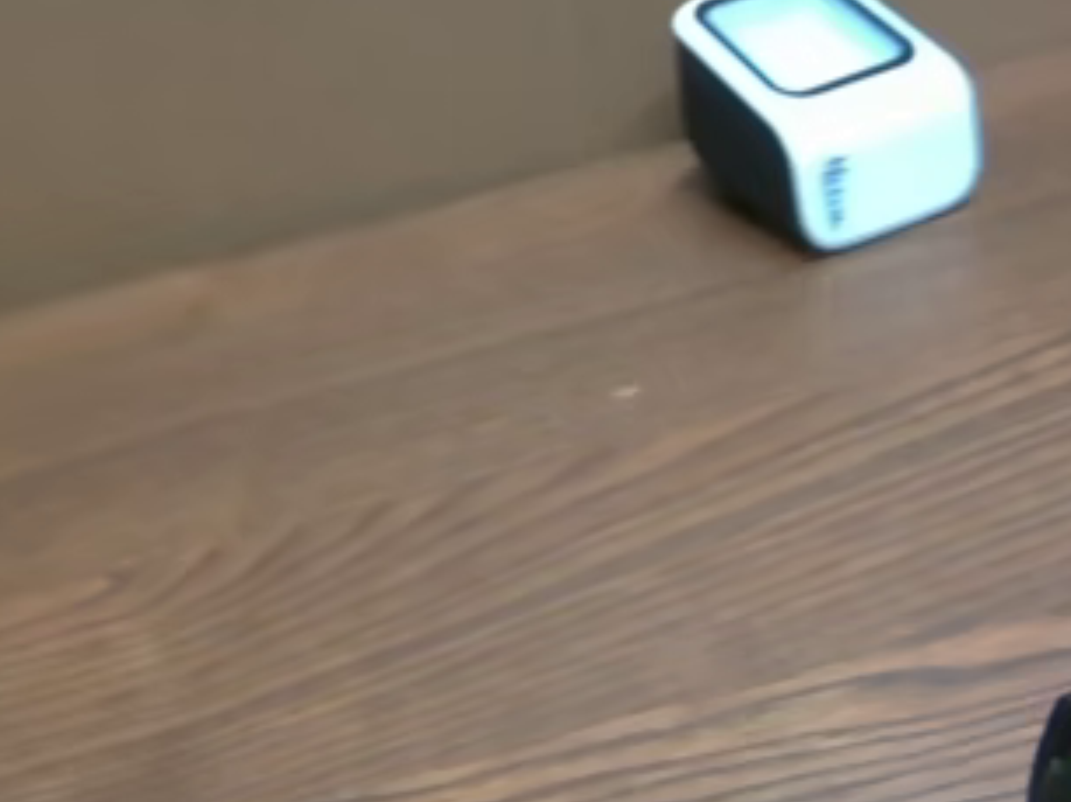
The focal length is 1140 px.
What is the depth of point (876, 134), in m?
0.468
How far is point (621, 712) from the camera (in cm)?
30.5
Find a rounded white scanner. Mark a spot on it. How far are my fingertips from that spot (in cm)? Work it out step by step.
Where the fingertips would meet: at (403, 756), depth ≈ 9.5 cm
Rounded white scanner: at (824, 92), depth ≈ 47.4 cm
Forward = object depth - fingertip depth = 47.4 - 9.5 = 37.9 cm
Right of the fingertips ≈ 17.2 cm
Down from the fingertips ≈ -14.3 cm
Straight-line distance = √(forward² + right² + down²) = √(37.9² + 17.2² + (-14.3)²) = 44.0 cm
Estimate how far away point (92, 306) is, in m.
0.607
